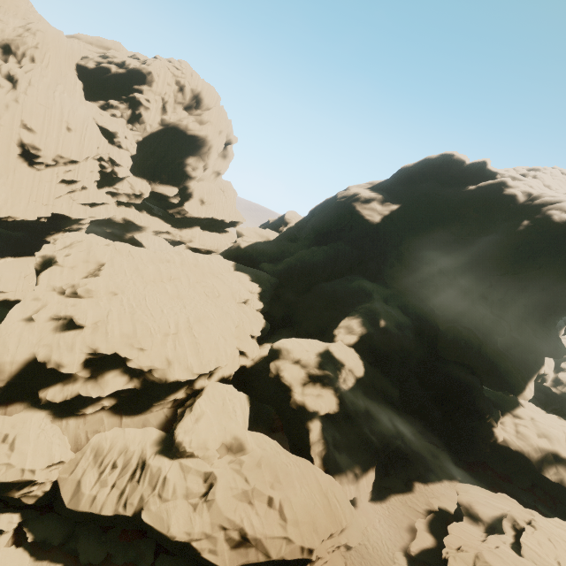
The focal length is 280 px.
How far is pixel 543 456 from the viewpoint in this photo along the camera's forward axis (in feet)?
98.3

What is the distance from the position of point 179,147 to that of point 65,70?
25095 mm

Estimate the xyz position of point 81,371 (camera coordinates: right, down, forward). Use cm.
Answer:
(-1646, 727, 2316)

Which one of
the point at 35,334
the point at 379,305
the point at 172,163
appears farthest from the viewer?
the point at 172,163

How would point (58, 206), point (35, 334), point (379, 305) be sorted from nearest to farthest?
point (35, 334)
point (379, 305)
point (58, 206)

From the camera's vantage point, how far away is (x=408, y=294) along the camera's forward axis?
39062 millimetres

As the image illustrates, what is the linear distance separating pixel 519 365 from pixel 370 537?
988 inches

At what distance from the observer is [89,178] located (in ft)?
187

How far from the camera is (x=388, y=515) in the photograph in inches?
958

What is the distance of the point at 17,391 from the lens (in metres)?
22.2

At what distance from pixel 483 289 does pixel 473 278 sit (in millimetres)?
1963

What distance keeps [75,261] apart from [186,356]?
19.6 m

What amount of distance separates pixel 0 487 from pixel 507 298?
50.4 metres

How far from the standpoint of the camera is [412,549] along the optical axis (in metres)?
21.1

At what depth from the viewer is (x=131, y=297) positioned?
29250mm

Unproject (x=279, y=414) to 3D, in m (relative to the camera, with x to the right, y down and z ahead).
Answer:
(-0.42, 13.70, 29.52)

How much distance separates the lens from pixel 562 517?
28047 millimetres

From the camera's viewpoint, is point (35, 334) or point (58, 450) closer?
point (58, 450)

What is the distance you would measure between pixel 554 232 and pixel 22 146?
76.5 metres

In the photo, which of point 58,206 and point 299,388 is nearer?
point 299,388

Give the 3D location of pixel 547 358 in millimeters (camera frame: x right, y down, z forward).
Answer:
(33021, 9427, 35281)

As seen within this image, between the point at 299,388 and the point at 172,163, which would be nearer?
the point at 299,388

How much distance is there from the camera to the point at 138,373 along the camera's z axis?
957 inches
